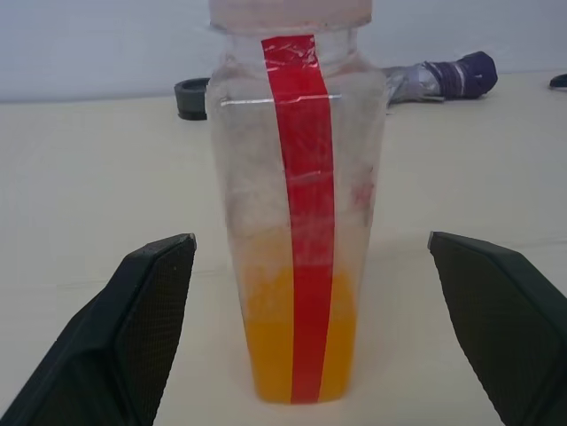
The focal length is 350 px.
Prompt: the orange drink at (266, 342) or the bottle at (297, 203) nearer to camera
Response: It looks like the bottle is nearer.

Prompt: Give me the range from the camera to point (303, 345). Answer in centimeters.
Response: 12.4 cm or so.

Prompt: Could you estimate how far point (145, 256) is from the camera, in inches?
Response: It's roughly 3.0 in from the lens.

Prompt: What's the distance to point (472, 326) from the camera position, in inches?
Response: Looks like 3.2 in.

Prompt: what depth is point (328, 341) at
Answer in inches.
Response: Around 4.9 in.

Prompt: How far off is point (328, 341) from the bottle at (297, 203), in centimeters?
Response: It comes to 5.7 cm.

